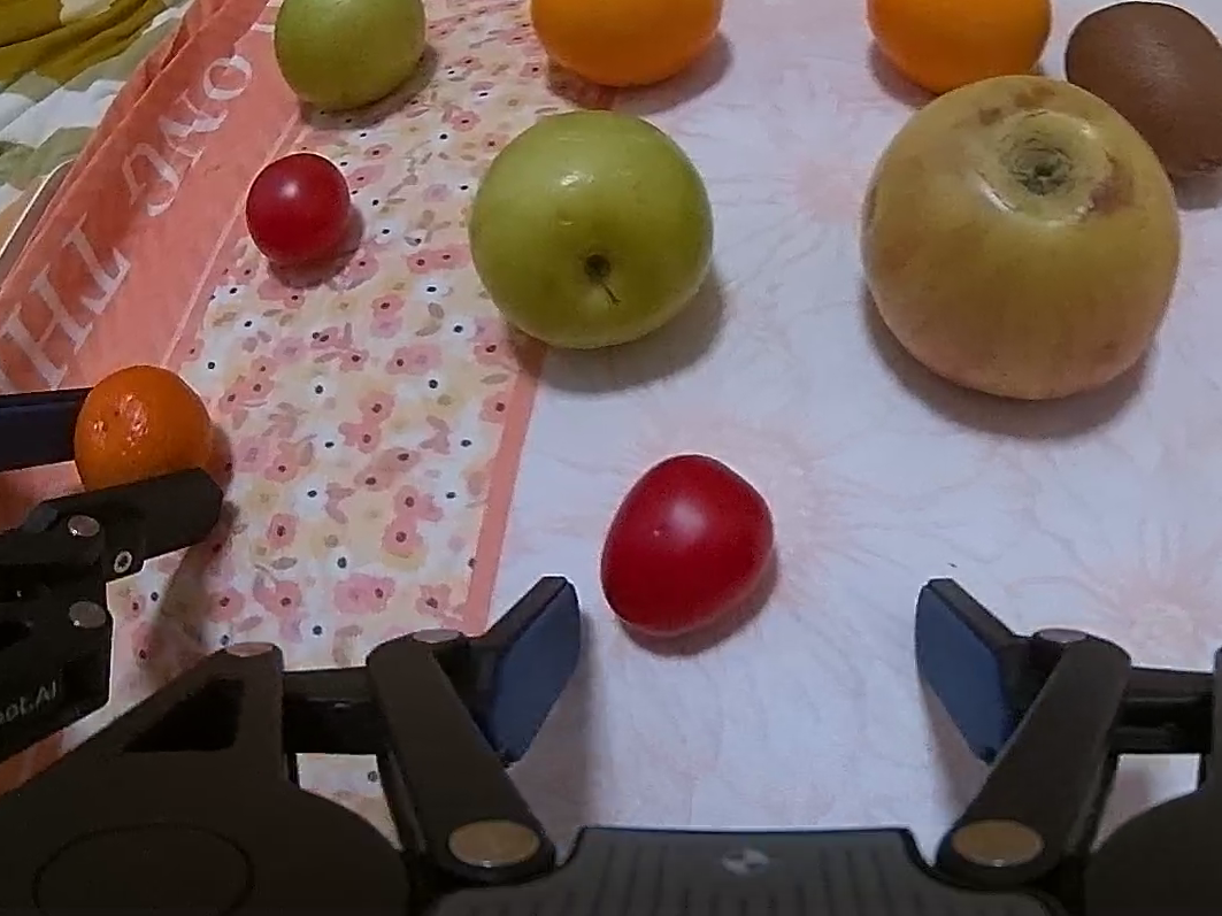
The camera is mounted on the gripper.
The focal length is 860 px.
Question: What's smaller in real life, the red tomato at <688, 541> or the big yellow pear-like fruit at <1021, 235>?
Answer: red tomato

Question: Horizontally, relative to the kiwi at <1157, 82>, is the mandarin at <141, 424> left or right in the picture?
Answer: left

Question: Which direction on screen, down or up, brings the big yellow pear-like fruit at <1021, 235> to the kiwi at <1157, 82>?
Answer: up

Question: To place the mandarin at <141, 424> at the big yellow pear-like fruit at <1021, 235>, which direction across the image would it travel, left or right?
Answer: right

Question: Is the red tomato at <688, 541> sitting left or right of the kiwi at <1157, 82> in the photo?
Answer: left

Question: To put the big yellow pear-like fruit at <1021, 235> at the red tomato at <688, 541>, which way in the frame must it move? Answer with up or down.
Answer: down

Question: Which vertical direction in the frame gets the mandarin at <141, 424> over to the big yellow pear-like fruit at <1021, 235>?
Answer: up

